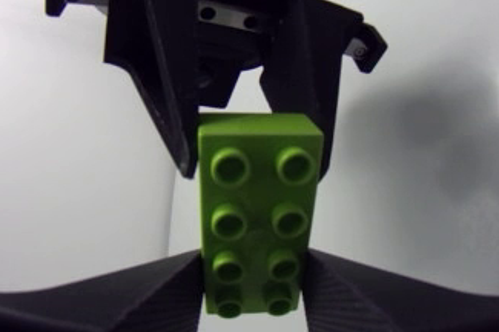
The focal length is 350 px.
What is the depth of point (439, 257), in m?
0.18
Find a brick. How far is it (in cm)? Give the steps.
Location: (260, 223)
Endpoints: (200, 215), (310, 215)
Span in the image = 310 - 200 = 110 px
Actual span ≈ 3.1 cm
Depth = focal length · actual span / span in the image = 350 · 3.1 / 110 = 9.9 cm
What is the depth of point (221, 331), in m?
0.39
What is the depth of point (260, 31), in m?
0.16
